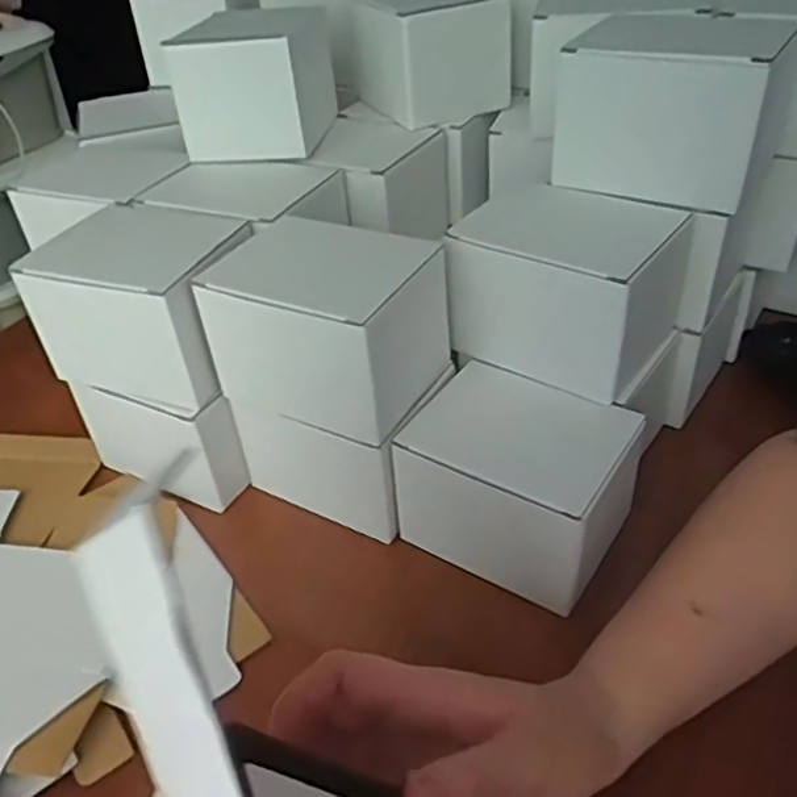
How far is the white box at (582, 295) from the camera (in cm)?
46.3
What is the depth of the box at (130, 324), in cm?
47.5
